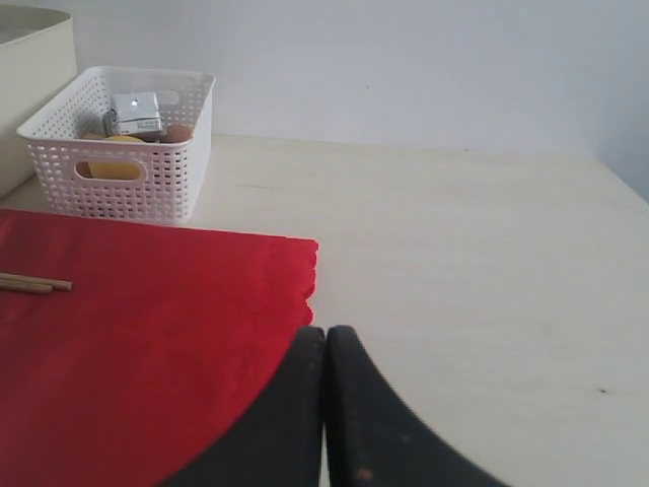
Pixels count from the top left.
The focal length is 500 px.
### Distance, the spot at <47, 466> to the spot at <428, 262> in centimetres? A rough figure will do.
33

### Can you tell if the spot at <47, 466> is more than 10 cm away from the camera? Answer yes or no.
Yes

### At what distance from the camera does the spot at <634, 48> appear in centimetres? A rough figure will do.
62

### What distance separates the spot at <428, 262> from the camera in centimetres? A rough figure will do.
47

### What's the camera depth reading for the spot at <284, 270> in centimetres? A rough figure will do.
42

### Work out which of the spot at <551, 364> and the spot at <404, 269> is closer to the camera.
spot at <551, 364>

